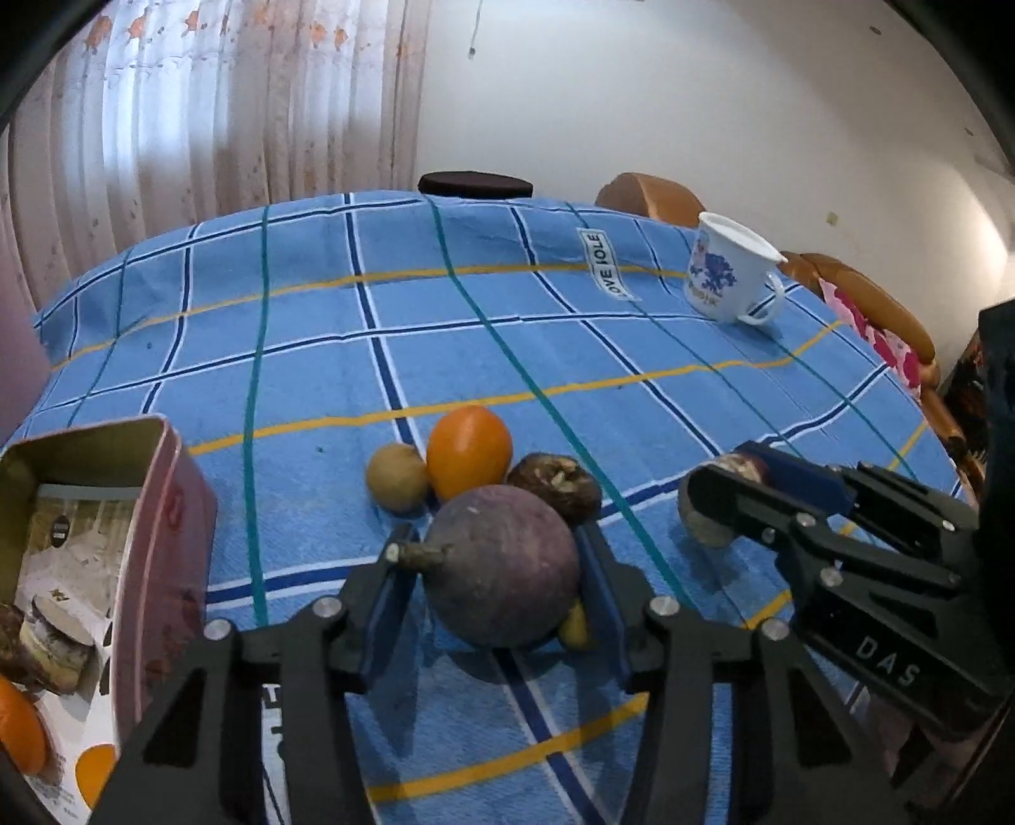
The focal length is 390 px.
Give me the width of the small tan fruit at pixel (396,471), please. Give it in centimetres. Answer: 2.4 centimetres
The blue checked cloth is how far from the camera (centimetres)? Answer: 22.7 centimetres
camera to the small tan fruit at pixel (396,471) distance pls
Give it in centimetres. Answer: 14.2 centimetres
